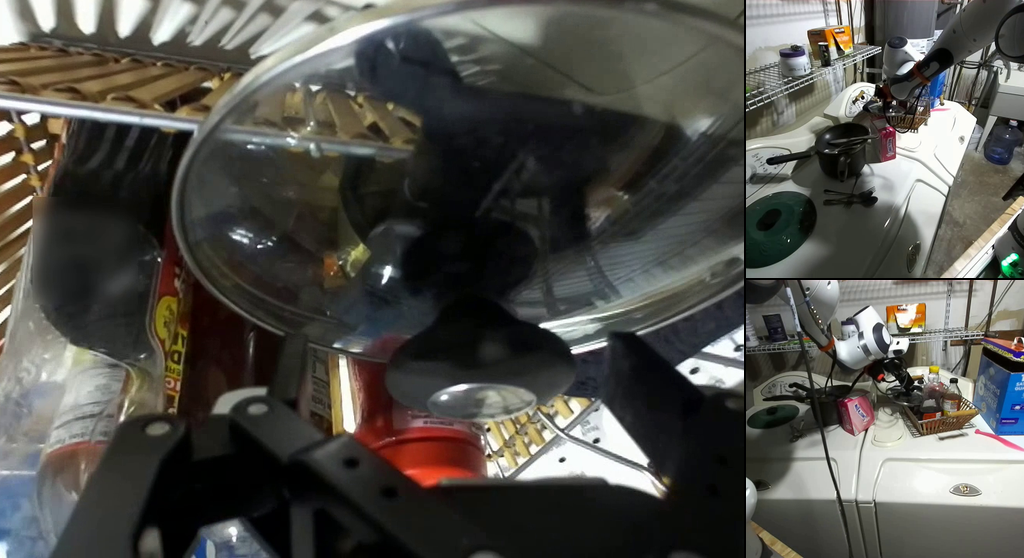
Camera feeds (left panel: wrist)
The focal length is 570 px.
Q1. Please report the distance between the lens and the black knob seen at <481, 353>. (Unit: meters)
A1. The camera is 0.150 meters from the black knob seen at <481, 353>.

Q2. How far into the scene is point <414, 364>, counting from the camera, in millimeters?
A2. I'd estimate 156 millimeters.

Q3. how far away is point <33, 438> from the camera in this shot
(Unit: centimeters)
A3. Roughly 15.8 centimeters from the viewpoint.

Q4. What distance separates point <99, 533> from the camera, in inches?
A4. It's about 3.2 inches away.

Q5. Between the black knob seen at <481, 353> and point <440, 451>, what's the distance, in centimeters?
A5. Looks like 13.1 centimeters.

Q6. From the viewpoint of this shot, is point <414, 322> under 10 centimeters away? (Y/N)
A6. N

